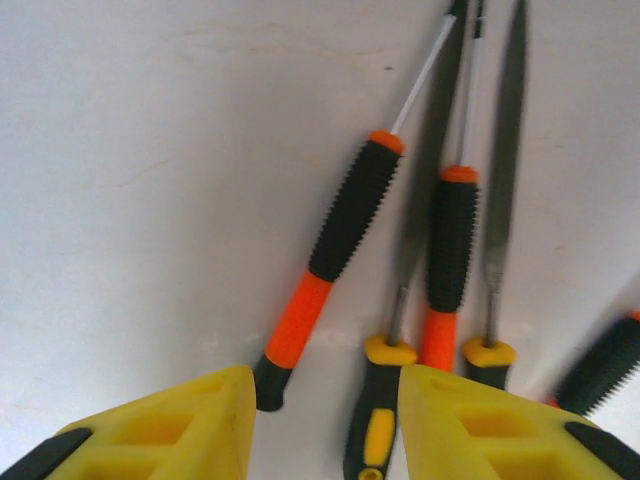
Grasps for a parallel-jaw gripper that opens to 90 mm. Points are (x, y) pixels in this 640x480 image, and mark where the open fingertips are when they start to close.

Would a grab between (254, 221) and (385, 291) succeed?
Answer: Yes

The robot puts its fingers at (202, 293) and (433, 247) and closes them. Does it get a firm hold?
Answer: No

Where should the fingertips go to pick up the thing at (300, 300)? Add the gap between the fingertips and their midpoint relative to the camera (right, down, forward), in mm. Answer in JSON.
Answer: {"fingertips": [[267, 256], [364, 292]], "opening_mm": 34, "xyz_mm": [-1, 11, 127]}

